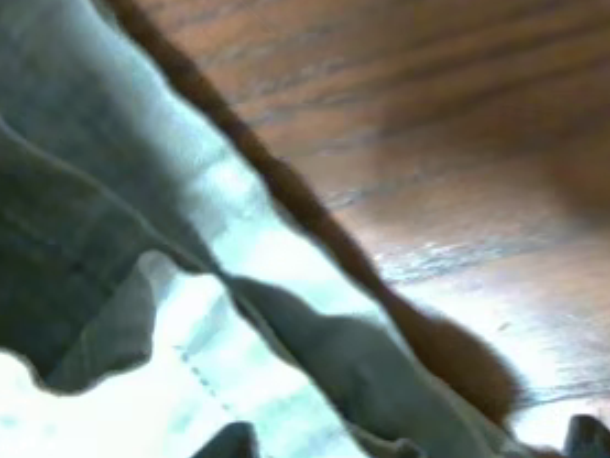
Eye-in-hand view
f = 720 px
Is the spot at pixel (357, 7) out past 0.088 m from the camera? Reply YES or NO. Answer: YES
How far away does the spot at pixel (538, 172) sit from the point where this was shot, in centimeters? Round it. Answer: It's roughly 12 cm from the lens.
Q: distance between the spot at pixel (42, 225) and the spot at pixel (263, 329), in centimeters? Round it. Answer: Just about 5 cm.
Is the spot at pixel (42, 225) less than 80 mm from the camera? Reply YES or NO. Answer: NO
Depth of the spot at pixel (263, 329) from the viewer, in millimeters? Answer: Close to 139 mm.
